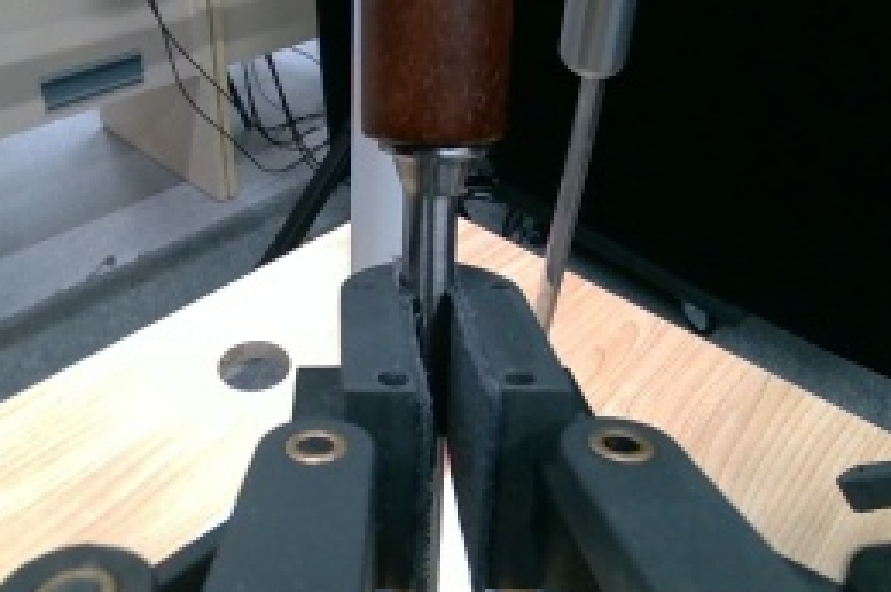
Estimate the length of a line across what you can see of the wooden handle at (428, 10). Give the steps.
Physical span ≈ 1.8 cm
Edge pixels: (362, 10), (510, 10)
Apparent span = 510 - 362 = 148 px
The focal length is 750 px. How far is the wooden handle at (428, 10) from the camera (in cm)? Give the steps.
Distance from the camera = focal length * physical span / apparent span = 750 * 1.8 / 148 = 9.1 cm
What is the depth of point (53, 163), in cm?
192.3
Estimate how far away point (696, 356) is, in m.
0.519
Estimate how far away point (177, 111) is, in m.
1.760
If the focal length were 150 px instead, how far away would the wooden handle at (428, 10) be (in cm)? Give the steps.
Distance from the camera = focal length * physical span / apparent span = 150 * 1.8 / 148 = 1.8 cm
